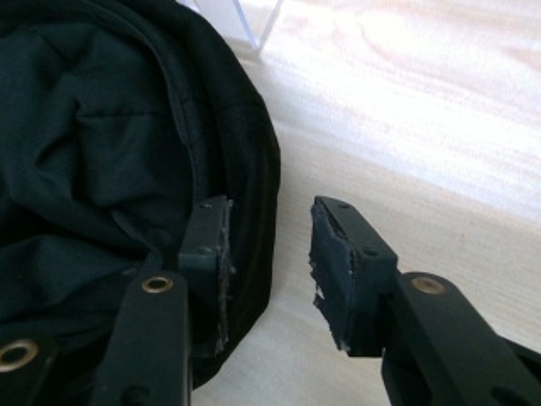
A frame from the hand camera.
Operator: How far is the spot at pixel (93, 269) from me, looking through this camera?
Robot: Approx. 15.0 cm
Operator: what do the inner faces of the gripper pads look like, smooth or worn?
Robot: They look rough and worn, with ragged edges.
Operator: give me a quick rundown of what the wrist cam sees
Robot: A black gripper is open in the foreground, with its left finger over a piece of dark fabric that fills the left side. The right finger is over a bare area of the surface. A bit of clear plastic shows at the top edge.
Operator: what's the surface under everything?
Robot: Light wood-look tabletop
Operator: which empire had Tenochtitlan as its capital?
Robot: Tenochtitlan was the capital of the Aztec Empire.
